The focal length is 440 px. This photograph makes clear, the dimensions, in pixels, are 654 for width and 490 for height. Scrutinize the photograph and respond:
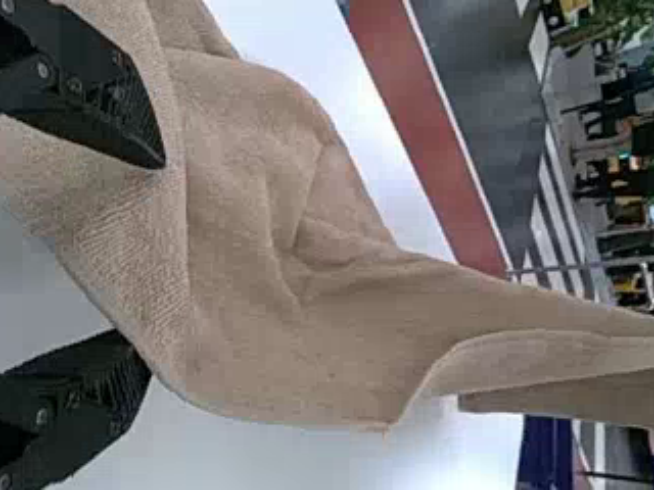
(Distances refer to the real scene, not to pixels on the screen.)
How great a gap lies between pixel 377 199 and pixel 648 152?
7.02 m

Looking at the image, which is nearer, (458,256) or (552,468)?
(552,468)

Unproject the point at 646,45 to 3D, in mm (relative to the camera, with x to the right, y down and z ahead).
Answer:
(5101, -3184, 6994)

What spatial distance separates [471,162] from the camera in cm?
322.6

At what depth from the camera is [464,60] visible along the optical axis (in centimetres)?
349.8

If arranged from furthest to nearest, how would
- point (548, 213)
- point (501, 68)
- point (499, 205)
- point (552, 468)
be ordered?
point (548, 213)
point (501, 68)
point (499, 205)
point (552, 468)

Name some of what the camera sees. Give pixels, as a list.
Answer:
- towel [250, 246]

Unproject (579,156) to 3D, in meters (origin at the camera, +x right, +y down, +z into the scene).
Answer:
(3.743, -1.322, 6.533)

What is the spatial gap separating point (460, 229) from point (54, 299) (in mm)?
2862

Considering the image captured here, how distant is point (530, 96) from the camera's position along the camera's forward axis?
521.6cm

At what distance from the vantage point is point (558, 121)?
20.844 ft

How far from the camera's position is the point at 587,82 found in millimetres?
6962

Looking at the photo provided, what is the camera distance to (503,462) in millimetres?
672

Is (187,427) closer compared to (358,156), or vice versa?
(187,427)

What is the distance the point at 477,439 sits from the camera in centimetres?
60.7

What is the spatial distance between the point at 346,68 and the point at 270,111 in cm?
16.6

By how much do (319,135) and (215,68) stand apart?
11.8 cm

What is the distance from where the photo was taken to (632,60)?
7.03 metres
